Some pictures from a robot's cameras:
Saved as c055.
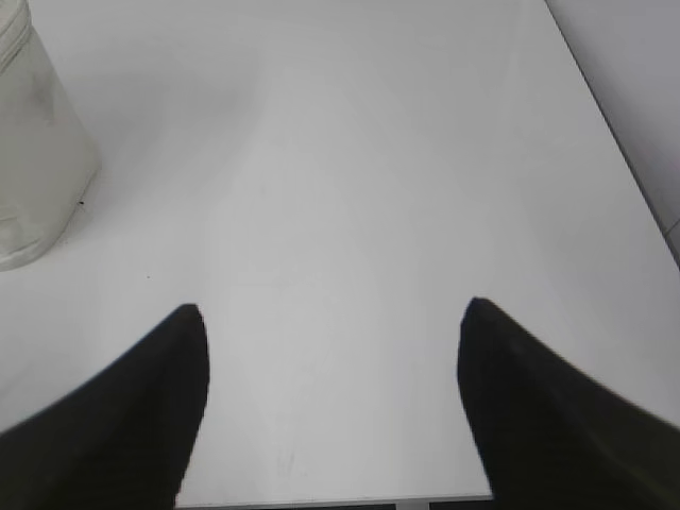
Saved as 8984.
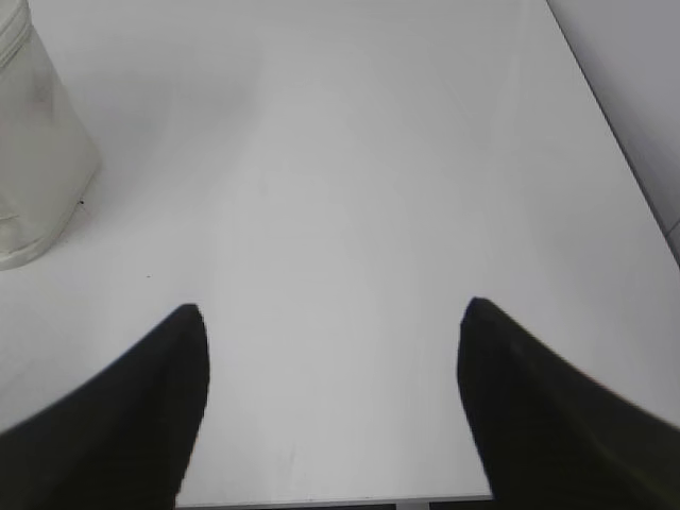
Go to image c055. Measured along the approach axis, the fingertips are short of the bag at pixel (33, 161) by 21.8 centimeters.
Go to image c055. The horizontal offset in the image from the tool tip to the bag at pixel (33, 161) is 18.2 centimeters left.
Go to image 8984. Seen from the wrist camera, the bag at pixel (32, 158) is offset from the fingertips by 18.2 centimeters left.
